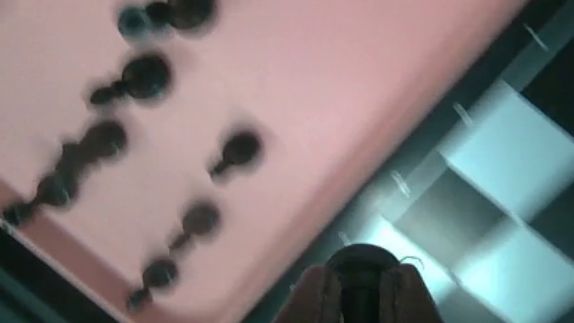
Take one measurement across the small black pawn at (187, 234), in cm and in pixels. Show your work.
Real size ≈ 2.4 cm
Endpoints: (170, 251), (215, 207)
Size in the image = √((215 - 170)² + (251 - 207)²) = 63 px
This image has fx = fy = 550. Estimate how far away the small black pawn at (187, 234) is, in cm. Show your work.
Distance from the camera = focal length · real size / size in the image = 550 · 2.4 / 63 = 21.0 cm
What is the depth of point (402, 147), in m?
0.181
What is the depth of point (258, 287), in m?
0.212
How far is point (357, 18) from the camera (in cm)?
18.4
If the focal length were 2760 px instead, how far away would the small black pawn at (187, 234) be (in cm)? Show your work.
Distance from the camera = focal length · real size / size in the image = 2760 · 2.4 / 63 = 105.1 cm
